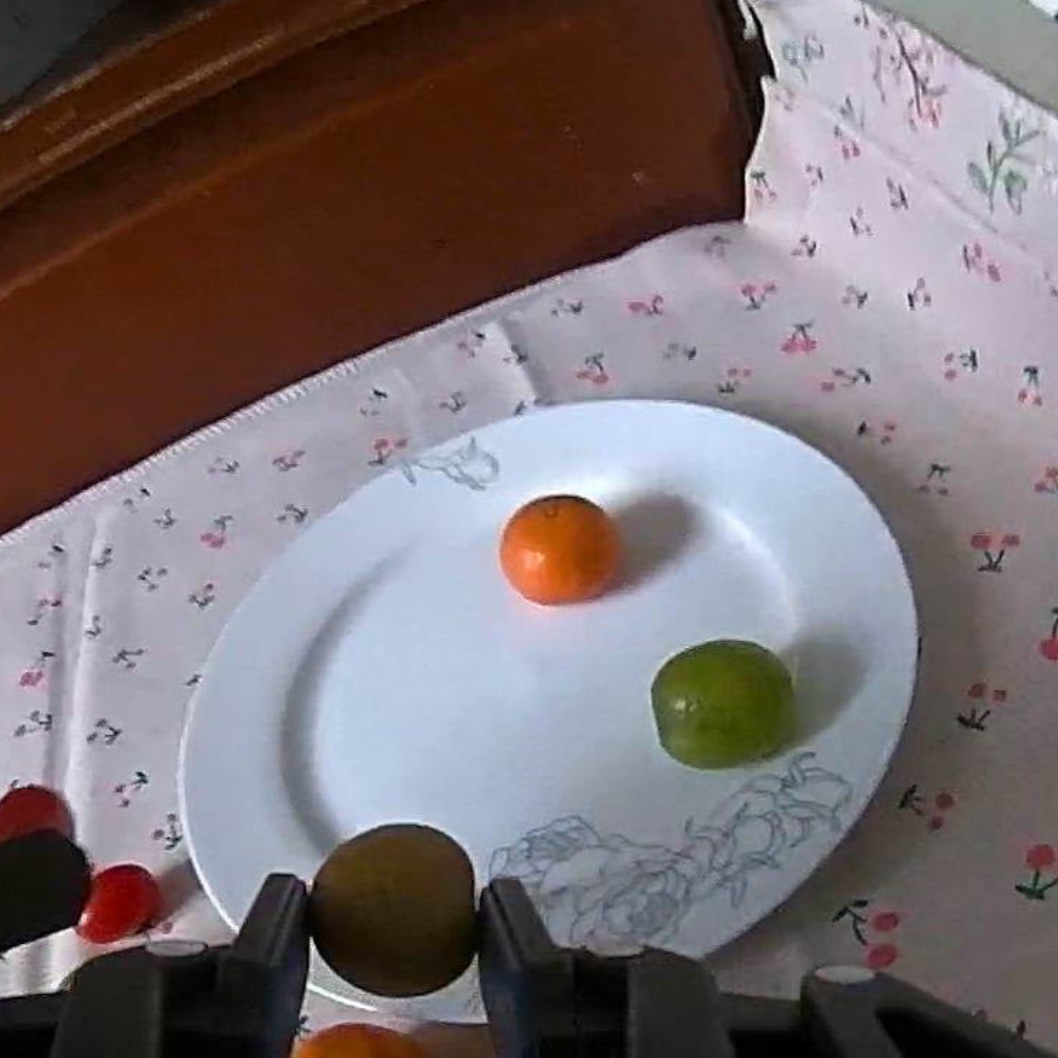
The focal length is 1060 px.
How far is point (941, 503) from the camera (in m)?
0.269
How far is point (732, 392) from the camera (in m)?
0.336
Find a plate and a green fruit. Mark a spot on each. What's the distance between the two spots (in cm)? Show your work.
Plate: pixel (382, 675), depth ≈ 30.9 cm
Green fruit: pixel (722, 694), depth ≈ 22.6 cm
Offset in the image plane ≈ 7.5 cm
Depth offset = 30.9 - 22.6 = 8.3 cm
Straight-line distance = √(offset in the image plane² + depth offset²) = √(7.5² + 8.3²) = 11.2 cm
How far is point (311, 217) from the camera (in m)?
0.390
